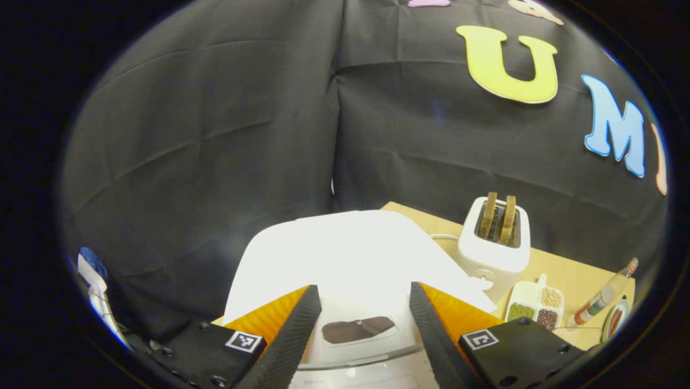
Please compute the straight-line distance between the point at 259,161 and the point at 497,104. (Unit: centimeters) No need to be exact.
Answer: roughly 80 centimeters
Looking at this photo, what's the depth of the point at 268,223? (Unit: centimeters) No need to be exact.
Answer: roughly 76 centimeters
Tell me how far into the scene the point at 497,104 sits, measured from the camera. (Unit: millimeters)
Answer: roughly 420 millimeters
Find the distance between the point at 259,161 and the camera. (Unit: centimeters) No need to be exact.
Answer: roughly 67 centimeters
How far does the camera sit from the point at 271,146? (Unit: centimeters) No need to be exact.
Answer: roughly 68 centimeters
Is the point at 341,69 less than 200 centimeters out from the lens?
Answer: yes
